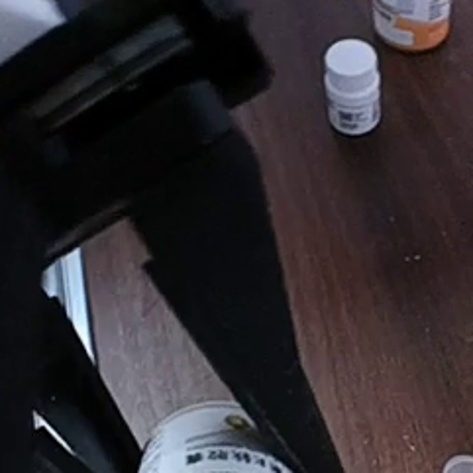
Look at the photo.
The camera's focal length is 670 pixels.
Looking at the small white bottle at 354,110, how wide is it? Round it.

3 centimeters.

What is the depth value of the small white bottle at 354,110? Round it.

39 centimeters.

